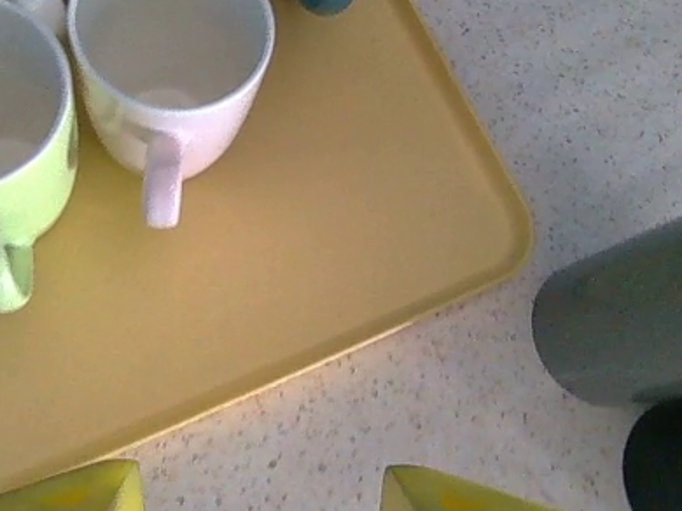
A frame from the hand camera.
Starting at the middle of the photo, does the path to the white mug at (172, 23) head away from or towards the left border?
towards
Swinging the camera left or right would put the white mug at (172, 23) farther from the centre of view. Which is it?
right
